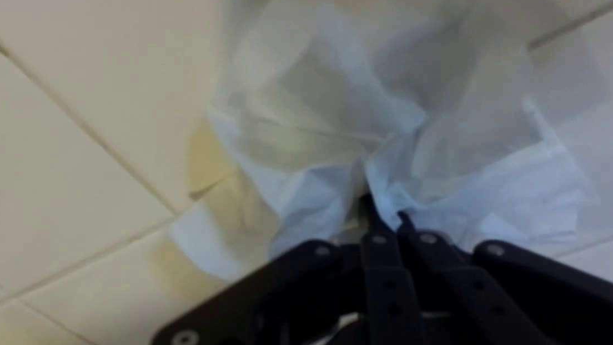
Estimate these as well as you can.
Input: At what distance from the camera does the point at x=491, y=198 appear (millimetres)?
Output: around 156 millimeters
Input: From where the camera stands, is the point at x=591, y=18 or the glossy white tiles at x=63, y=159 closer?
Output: the point at x=591, y=18
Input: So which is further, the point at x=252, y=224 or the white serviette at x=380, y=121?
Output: the point at x=252, y=224
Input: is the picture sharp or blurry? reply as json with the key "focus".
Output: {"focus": "blurry"}
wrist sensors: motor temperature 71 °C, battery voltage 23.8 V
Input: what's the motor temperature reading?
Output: 71 °C
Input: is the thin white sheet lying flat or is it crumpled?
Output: it's crumpled and bunched up.
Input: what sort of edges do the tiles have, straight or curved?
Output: straight edges
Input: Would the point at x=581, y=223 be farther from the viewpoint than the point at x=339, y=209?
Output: yes
